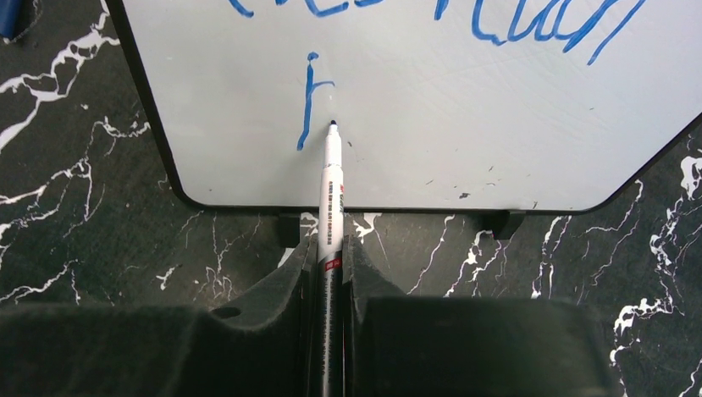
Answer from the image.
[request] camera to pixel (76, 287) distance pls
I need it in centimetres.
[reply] 23.2 cm
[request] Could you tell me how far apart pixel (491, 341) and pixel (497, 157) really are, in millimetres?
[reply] 202 mm
